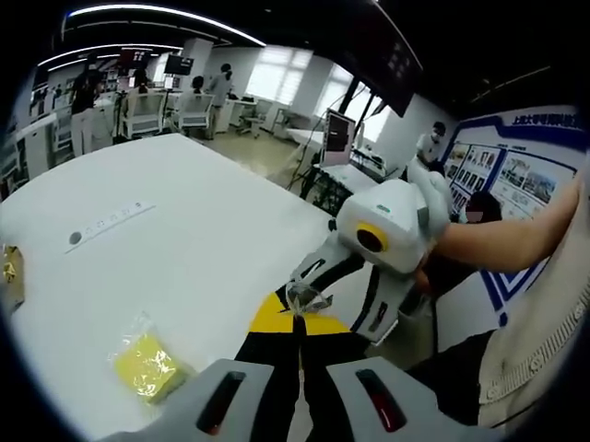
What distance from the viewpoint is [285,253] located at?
0.473m

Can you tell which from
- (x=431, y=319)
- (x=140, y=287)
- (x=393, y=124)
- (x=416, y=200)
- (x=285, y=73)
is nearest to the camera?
(x=416, y=200)

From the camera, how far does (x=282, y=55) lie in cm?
376.1

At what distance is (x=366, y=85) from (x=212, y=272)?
2.637 ft

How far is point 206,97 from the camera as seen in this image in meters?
2.248

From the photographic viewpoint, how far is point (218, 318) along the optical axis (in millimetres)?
284

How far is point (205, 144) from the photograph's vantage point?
297.3cm

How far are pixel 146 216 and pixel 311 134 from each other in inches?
88.24

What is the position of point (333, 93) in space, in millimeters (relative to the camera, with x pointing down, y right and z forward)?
(-3036, 820, 3870)

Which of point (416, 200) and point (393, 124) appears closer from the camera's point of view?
point (416, 200)

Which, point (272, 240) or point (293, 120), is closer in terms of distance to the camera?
point (272, 240)

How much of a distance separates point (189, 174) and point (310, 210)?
0.456 m

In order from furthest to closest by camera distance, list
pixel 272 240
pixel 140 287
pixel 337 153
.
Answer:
1. pixel 337 153
2. pixel 272 240
3. pixel 140 287

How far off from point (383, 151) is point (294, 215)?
4.134 metres

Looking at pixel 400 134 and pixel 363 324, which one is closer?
pixel 363 324

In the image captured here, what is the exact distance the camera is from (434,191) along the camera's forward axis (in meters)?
0.117

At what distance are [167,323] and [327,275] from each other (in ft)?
0.896

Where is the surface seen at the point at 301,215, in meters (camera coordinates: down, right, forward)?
(-0.021, 0.010, 0.644)

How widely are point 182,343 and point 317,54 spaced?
548.6cm

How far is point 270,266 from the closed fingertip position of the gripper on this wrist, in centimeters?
31.1

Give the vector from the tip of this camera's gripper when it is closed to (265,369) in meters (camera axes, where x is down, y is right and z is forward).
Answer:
(-0.002, -0.008, -0.074)

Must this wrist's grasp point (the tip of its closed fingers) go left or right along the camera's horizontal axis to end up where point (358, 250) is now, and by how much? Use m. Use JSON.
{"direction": "right", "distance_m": 0.055}

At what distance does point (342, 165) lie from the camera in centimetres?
94.3

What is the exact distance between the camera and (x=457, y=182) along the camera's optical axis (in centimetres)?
228.3

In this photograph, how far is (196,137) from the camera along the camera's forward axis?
306.9 cm

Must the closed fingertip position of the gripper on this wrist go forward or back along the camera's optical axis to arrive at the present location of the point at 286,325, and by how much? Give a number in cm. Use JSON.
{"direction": "back", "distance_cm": 3.4}

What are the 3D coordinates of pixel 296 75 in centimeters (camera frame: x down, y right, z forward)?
(-368.6, -5.9, 391.3)
